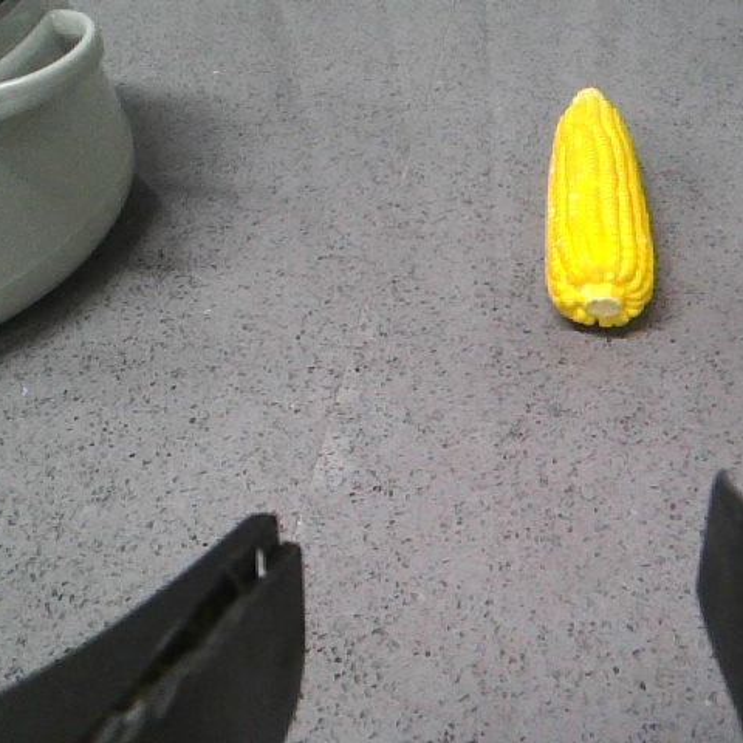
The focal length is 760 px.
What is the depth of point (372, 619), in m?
0.285
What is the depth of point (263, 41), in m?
0.575
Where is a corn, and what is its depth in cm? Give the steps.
Pixel: (601, 251)
Edges: (548, 207), (646, 207)
Size in the image = 646 − 548 = 98 px
Physical size ≈ 4.8 cm
Distance = focal length × physical size / size in the image = 760 × 4.8 / 98 = 37.2 cm
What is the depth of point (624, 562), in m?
0.296
